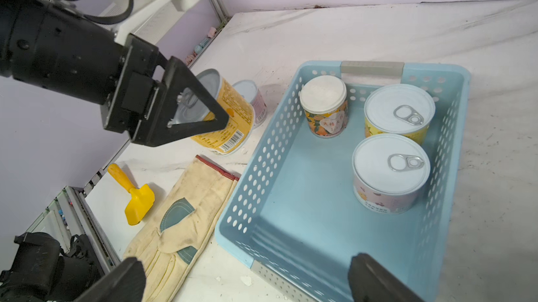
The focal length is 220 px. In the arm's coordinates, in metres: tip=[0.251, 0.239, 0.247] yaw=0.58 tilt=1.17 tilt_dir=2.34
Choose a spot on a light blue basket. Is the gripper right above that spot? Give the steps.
Light blue basket: pixel (301, 209)
Going straight down, the gripper lands at: (309, 300)
Error right in the picture ≈ -0.007 m
Error up in the picture ≈ 0.112 m
Picture right, in the arm's axes = (cos(yaw), sin(yaw)) = (cos(0.58), sin(0.58)) = (0.836, 0.548)
Picture up, in the arm's axes = (-sin(yaw), cos(yaw)) = (-0.548, 0.836)
Move = error right * picture right + error up * picture up = -0.007 * (0.836, 0.548) + 0.112 * (-0.548, 0.836) = (-0.067, 0.090) m
New position = tip + move = (0.251, 0.239) + (-0.067, 0.090) = (0.184, 0.329) m
Length of the move = sqrt((-0.067)^2 + 0.090^2) = 0.112 m
Lined up (within 0.02 m)? 0.112 >= 0.02, so no
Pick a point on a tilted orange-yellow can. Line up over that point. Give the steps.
Tilted orange-yellow can: pixel (232, 123)
Going straight down, the gripper lands at: (309, 300)
Error right in the picture ≈ -0.043 m
Error up in the picture ≈ 0.148 m
Picture right, in the arm's axes = (cos(yaw), sin(yaw)) = (cos(0.58), sin(0.58)) = (0.836, 0.548)
Picture up, in the arm's axes = (-sin(yaw), cos(yaw)) = (-0.548, 0.836)
Move = error right * picture right + error up * picture up = -0.043 * (0.836, 0.548) + 0.148 * (-0.548, 0.836) = (-0.117, 0.100) m
New position = tip + move = (0.251, 0.239) + (-0.117, 0.100) = (0.134, 0.339) m
Length of the move = sqrt((-0.117)^2 + 0.100^2) = 0.154 m
Lined up to begin with (within 0.02 m)? 0.154 >= 0.02, so no
